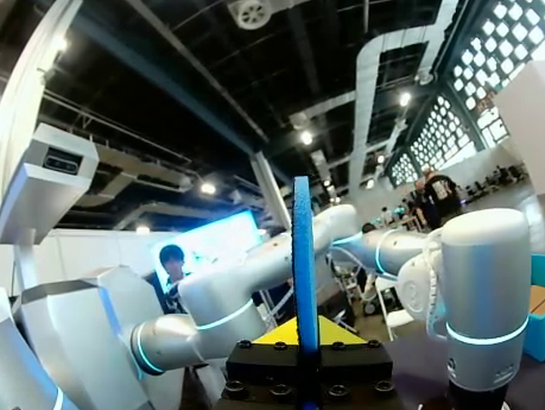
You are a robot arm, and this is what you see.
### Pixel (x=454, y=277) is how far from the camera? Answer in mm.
That's 174 mm.

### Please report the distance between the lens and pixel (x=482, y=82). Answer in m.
4.368 m from the camera.

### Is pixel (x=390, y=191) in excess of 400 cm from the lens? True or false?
True

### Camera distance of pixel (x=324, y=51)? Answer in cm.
Pixel (x=324, y=51) sits about 471.2 cm away.

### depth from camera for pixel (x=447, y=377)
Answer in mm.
447 mm or so.

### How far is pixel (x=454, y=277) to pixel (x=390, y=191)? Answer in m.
Straight line: 7.231 m.

